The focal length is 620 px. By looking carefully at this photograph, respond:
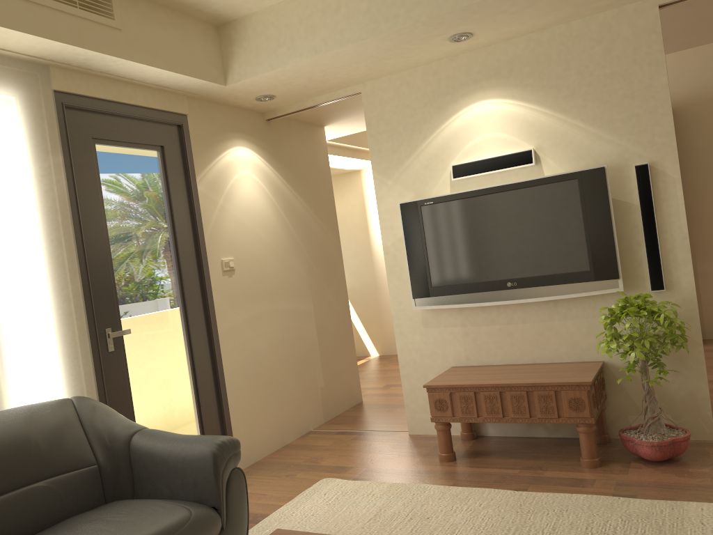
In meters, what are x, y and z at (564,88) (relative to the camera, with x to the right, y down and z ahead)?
(1.29, -1.12, 3.84)

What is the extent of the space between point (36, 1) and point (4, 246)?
3.89ft

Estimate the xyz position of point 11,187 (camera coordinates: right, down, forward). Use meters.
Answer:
(-1.70, -0.39, 3.04)

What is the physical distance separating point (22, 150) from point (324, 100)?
7.31ft

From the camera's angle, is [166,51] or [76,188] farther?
[166,51]

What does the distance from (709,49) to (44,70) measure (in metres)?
6.10

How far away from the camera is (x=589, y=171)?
370 cm

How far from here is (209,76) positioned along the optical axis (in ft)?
13.1

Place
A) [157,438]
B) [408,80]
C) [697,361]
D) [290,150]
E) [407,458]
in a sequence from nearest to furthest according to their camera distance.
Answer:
[157,438], [697,361], [407,458], [408,80], [290,150]

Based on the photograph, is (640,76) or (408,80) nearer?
(640,76)

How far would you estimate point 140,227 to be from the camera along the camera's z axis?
3.81 m

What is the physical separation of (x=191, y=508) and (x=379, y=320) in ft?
19.2

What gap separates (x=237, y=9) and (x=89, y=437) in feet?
8.78

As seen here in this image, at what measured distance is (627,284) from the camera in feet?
12.3

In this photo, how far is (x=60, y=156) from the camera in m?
3.30

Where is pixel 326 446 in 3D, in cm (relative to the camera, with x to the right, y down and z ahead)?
(-22, 132, 455)

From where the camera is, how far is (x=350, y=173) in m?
8.30

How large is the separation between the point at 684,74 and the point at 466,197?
149 inches

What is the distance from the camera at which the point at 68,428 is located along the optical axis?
276 centimetres

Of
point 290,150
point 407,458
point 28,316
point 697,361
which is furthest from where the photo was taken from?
point 290,150

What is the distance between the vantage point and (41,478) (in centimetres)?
256

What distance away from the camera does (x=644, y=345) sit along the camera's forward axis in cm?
331
